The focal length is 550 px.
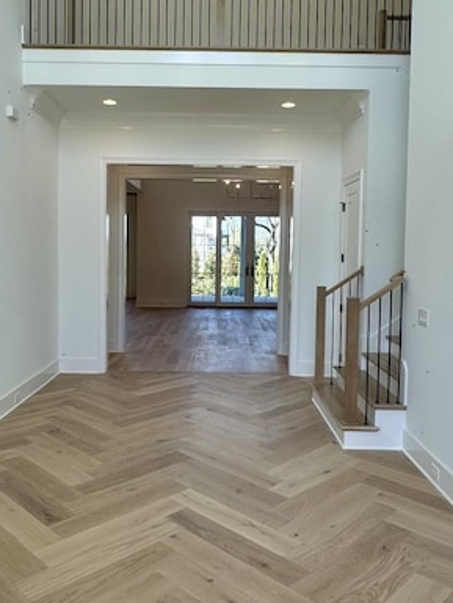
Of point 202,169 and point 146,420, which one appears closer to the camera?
point 146,420

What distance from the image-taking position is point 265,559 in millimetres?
2744

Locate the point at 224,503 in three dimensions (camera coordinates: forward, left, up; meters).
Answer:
(3.32, 0.01, -1.19)

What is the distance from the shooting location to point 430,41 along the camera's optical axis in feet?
12.4

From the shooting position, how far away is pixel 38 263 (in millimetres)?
5780

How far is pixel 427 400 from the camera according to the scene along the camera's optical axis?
3847mm

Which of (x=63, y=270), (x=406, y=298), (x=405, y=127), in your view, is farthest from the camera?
(x=63, y=270)

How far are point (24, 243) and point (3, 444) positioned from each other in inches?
79.3

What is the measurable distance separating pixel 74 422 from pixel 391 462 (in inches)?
103

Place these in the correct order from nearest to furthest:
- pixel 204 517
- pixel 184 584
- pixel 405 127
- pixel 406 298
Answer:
pixel 184 584 → pixel 204 517 → pixel 406 298 → pixel 405 127

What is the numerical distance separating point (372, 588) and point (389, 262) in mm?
3178

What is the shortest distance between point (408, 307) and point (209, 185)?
32.7 feet

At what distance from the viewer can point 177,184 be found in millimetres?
13351

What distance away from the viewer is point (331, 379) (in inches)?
223

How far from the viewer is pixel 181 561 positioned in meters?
2.70

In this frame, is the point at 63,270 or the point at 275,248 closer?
the point at 63,270

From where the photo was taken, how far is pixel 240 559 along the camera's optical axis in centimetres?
273

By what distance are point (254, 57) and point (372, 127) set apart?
129cm

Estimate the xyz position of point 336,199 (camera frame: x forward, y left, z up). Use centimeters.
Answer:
(654, -132, 125)

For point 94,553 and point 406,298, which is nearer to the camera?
point 94,553

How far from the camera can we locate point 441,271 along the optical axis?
3.60 meters

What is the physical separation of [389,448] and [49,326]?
391cm

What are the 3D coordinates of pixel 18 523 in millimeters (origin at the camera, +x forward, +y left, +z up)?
(3021, 1137, -1200)
